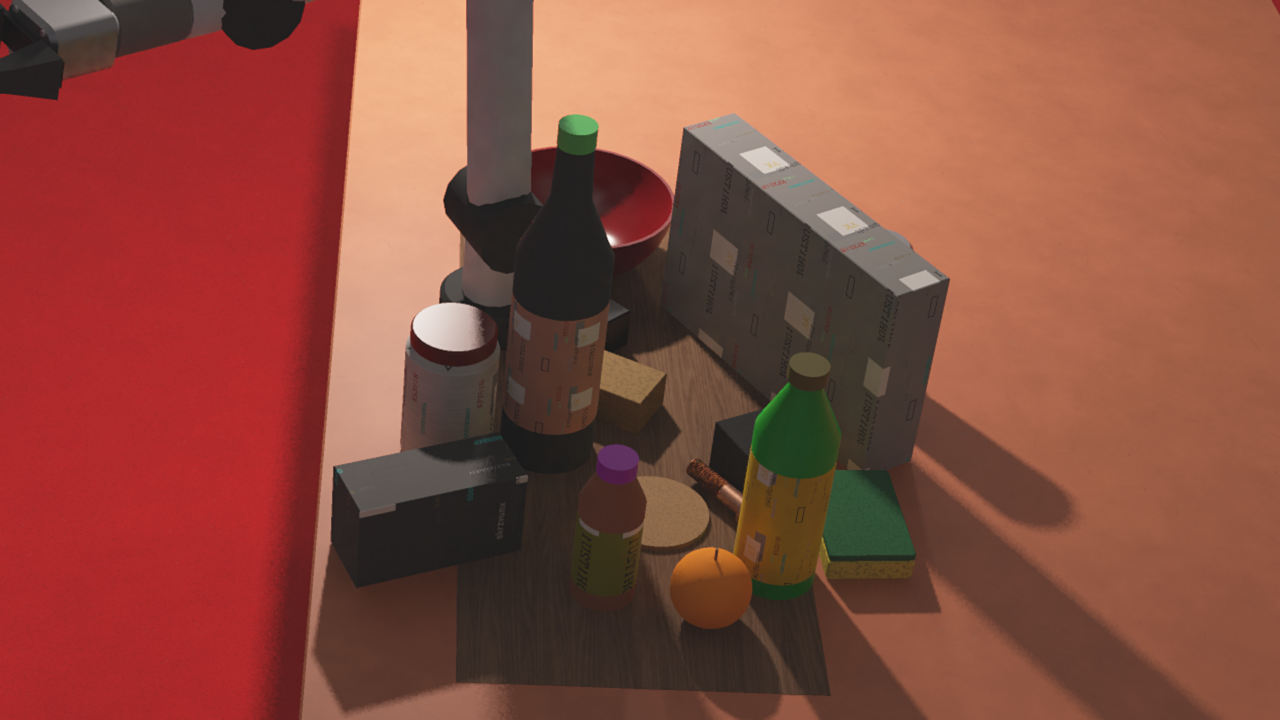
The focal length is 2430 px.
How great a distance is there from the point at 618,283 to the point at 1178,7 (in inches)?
35.39

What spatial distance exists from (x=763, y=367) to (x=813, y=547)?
0.25 metres

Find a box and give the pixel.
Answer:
[801, 286]

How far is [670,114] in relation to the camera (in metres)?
2.42

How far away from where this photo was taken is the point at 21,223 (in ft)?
10.88

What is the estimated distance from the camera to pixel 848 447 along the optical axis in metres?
1.97

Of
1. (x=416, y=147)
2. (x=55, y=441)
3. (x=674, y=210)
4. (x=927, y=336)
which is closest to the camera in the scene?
(x=927, y=336)

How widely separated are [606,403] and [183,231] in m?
1.50

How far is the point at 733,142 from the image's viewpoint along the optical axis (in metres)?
2.03

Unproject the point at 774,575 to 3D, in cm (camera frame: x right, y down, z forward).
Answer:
(10.1, 16.2, 183.0)

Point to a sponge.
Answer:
[865, 529]

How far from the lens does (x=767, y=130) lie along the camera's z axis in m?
2.41

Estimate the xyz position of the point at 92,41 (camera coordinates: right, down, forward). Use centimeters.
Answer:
(-39.5, -23.0, 175.4)

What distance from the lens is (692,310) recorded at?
82.91 inches

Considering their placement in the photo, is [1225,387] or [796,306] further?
[1225,387]

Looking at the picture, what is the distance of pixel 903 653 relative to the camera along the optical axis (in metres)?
1.81

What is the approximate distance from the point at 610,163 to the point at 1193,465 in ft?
1.93

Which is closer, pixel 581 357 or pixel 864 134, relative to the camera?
pixel 581 357

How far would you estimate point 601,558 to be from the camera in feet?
5.85
